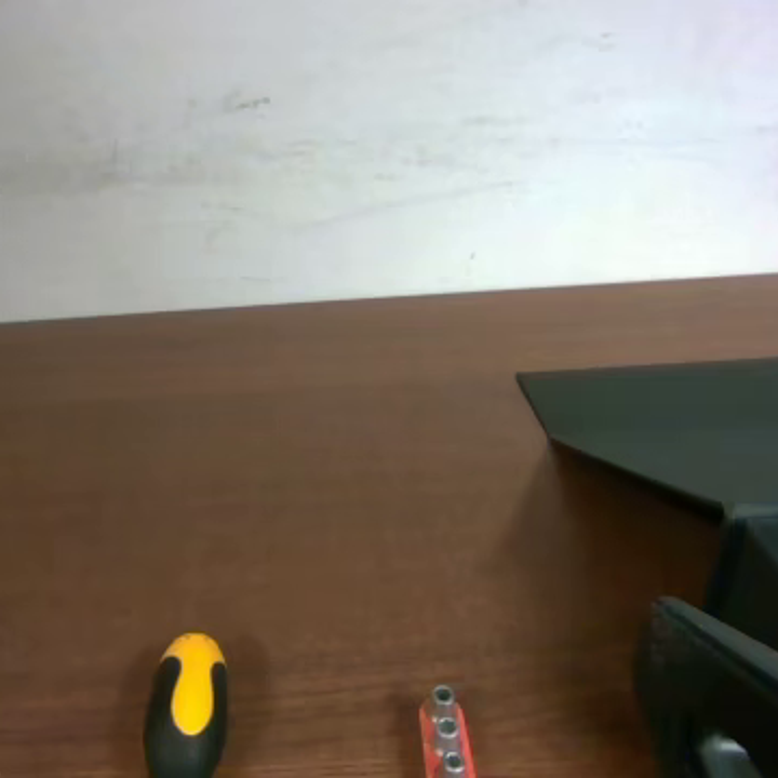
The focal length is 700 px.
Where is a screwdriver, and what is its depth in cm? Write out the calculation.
Position in the image: (186, 712)
Opposite edges: (150, 705), (225, 705)
Size in the image = 225 − 150 = 75 px
Actual size ≈ 2.7 cm
Depth = focal length × actual size / size in the image = 700 × 2.7 / 75 = 25.2 cm
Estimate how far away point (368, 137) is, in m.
0.555
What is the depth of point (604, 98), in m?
0.547
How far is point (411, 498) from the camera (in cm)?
38.5
